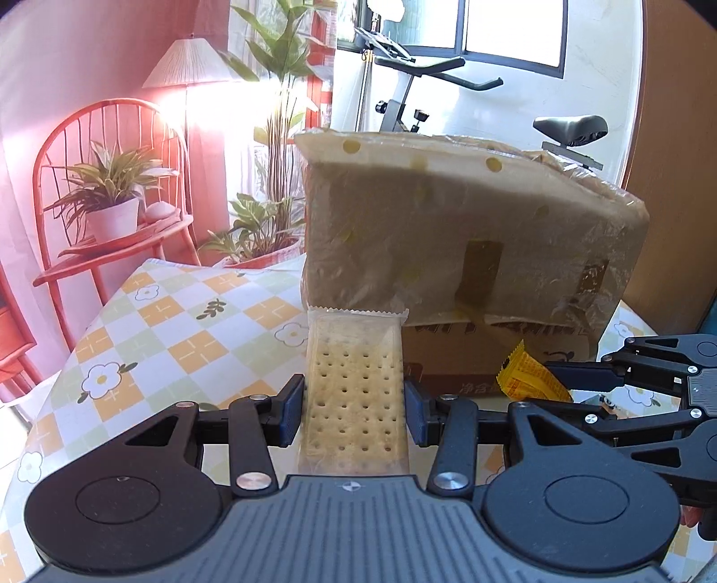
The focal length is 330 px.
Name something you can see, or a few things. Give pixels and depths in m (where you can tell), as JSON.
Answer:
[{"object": "flowered tablecloth", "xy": [188, 345], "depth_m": 0.356}, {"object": "clear-wrapped cracker pack", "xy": [354, 394]}]

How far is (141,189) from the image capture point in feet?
2.120

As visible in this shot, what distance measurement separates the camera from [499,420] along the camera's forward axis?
0.092 meters

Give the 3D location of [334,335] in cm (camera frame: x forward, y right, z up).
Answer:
(16.1, -0.8, -1.5)

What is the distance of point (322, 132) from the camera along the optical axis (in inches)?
7.59

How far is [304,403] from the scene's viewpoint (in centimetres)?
13.7

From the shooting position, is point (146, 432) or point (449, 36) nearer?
point (146, 432)

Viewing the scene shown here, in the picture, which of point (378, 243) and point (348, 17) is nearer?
point (378, 243)

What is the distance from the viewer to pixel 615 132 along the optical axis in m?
0.782

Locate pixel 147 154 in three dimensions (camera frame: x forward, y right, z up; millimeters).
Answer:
(617, -476, 347)

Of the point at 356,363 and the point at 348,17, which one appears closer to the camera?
the point at 356,363

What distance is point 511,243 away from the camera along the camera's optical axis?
0.215m

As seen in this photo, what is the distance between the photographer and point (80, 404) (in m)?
0.260

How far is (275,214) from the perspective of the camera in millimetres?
1015

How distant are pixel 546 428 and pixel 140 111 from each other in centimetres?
84.8

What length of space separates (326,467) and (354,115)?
1.640 metres

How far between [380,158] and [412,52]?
1568 millimetres

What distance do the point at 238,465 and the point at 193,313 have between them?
388 millimetres
